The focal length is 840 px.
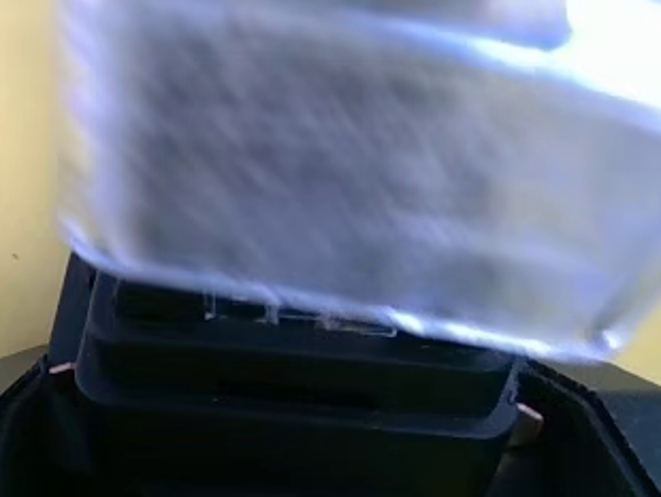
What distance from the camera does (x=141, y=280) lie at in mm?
66

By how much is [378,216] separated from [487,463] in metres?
0.027

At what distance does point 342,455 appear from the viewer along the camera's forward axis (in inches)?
2.93

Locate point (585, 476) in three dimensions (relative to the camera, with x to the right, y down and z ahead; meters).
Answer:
(0.022, 0.020, 0.076)

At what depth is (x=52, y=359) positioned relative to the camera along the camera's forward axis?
8.0cm

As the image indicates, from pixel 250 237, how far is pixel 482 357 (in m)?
0.022

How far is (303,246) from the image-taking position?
0.212ft

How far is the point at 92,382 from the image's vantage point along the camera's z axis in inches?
2.79

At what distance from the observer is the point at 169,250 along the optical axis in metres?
0.064

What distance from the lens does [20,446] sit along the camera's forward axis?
2.76 inches

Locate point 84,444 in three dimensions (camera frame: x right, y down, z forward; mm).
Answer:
(-24, 19, 78)

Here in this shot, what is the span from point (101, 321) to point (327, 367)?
1.9 centimetres

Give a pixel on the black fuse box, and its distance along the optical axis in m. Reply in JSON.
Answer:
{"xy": [288, 410], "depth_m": 0.072}

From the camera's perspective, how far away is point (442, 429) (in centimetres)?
7.3
